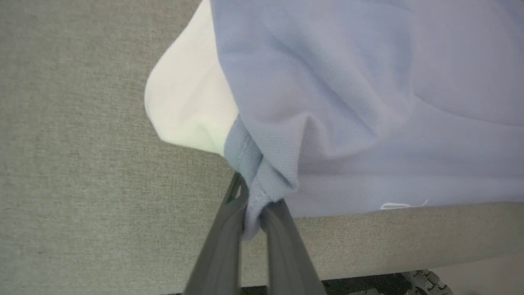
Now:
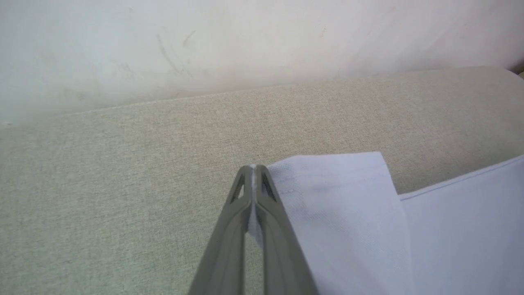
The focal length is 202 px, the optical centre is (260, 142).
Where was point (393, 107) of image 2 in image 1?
out of view
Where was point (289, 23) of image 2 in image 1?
out of view
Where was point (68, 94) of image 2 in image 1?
out of view
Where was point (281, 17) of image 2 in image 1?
out of view
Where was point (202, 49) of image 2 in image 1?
out of view
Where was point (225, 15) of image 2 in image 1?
out of view
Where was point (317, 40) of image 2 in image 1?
out of view
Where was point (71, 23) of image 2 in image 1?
out of view
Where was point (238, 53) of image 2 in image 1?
out of view
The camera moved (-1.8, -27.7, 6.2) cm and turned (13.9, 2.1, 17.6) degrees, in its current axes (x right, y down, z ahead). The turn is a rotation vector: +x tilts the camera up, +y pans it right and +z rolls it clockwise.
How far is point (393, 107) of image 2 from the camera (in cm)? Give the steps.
In image 1: out of view, so can't triangulate
Depth ≈ 28.8 cm
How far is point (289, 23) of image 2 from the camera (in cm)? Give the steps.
In image 1: out of view, so can't triangulate
Depth ≈ 30.7 cm
